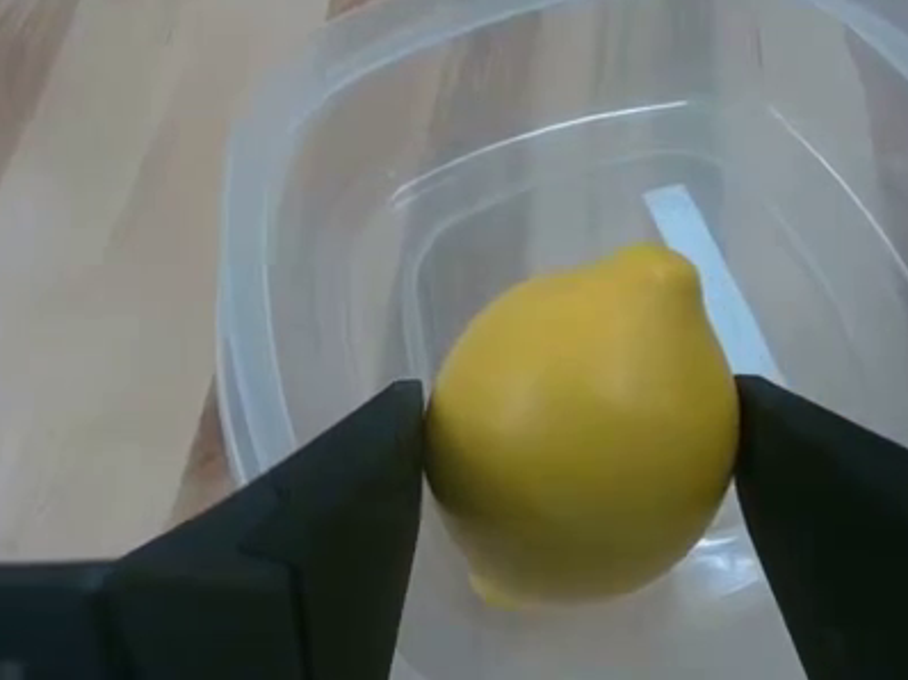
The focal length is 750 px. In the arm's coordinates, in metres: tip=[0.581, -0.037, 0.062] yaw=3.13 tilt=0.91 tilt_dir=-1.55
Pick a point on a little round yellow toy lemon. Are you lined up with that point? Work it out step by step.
Little round yellow toy lemon: at (582, 407)
Going straight down, the gripper lands at: (580, 404)
Error right in the picture ≈ -0.001 m
Error up in the picture ≈ -0.008 m
Picture right, in the arm's axes = (cos(yaw), sin(yaw)) = (cos(3.13), sin(3.13)) = (-1.000, 0.012)
Picture up, in the arm's axes = (-sin(yaw), cos(yaw)) = (-0.012, -1.000)
Move = error right × picture right + error up × picture up = -0.001 × (-1.000, 0.012) + (-0.008) × (-0.012, -1.000) = (0.001, 0.008) m
Target = tip + move = (0.581, -0.037) + (0.001, 0.008) = (0.582, -0.029) m
Distance to move = √(0.001² + 0.008²) = 0.008 m
Lined up (within 0.02 m)? 0.008 < 0.02, so yes
